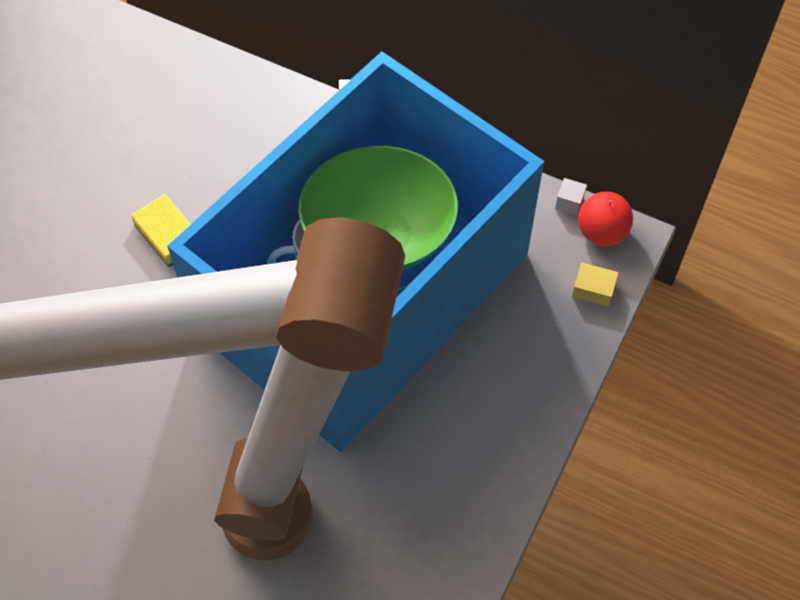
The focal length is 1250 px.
1. From the camera's point of view, how much farther is the spot at pixel (x=644, y=542) than the block @ (x=570, y=197)? Give it in m. No need to be exact.
0.5
2. From the camera's point of view, how much farther is the spot at pixel (x=673, y=407) than the sponge @ (x=160, y=225)? Give it in m. No need to be exact.
0.6
3. From the camera's point of view, how much farther is the spot at pixel (x=684, y=547) than the bowl @ (x=385, y=196)? Give it in m. No need to be exact.
0.5
4. Depth reading at the spot at pixel (x=419, y=483)? Give it in m. No need to be exact.
1.5
5. I'd like to know the distance between the sponge @ (x=160, y=225) and the bowl @ (x=385, y=196). Give it in m. No need to be exact.
0.3
6. how far between the block @ (x=570, y=197) and the spot at pixel (x=419, y=483)
Give it in m. No need to be exact.
0.5
7. How much is the distance from the spot at pixel (x=644, y=542) to the spot at pixel (x=673, y=407)? Give it in m. No need to be exact.
0.3
8. please estimate depth for the spot at pixel (x=354, y=391)
Give it in m. No need to be exact.
1.5
